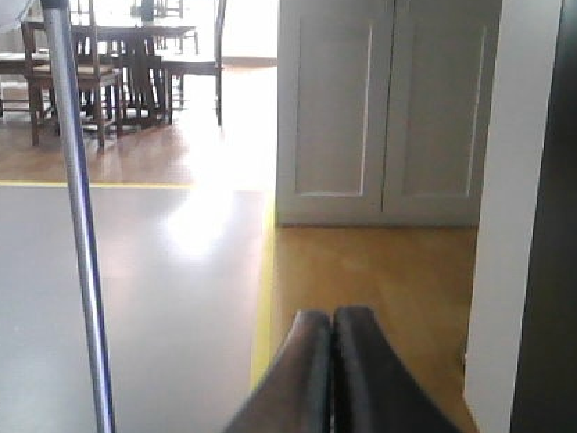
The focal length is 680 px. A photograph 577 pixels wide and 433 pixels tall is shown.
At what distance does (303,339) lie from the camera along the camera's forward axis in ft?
0.34

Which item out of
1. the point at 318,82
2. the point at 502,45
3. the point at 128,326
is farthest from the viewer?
the point at 318,82

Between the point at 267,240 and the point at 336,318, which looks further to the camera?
the point at 267,240

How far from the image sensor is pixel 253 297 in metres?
2.18

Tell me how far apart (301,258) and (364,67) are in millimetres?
742

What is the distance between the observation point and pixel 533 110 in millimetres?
1250

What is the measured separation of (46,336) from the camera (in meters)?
2.04

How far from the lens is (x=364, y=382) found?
0.297ft

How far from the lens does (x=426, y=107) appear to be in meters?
2.54

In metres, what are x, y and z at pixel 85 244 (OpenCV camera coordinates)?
(-0.248, 0.034, 0.857)

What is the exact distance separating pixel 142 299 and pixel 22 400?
1.744 ft

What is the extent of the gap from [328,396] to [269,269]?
2276 mm

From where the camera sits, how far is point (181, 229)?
2754mm

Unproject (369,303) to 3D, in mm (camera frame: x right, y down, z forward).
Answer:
(252, 269, 2122)

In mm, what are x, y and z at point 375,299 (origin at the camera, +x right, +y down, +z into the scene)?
(271, 258, 2140)

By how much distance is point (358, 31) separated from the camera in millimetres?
2440

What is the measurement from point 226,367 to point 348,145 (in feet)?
3.53

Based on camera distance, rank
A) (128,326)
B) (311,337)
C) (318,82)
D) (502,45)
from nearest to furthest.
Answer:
(311,337), (502,45), (128,326), (318,82)

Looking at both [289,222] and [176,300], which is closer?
[176,300]

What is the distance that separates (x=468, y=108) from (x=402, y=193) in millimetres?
409

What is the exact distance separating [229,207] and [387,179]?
736mm

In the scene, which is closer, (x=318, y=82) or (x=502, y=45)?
(x=502, y=45)

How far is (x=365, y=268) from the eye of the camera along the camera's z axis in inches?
92.09
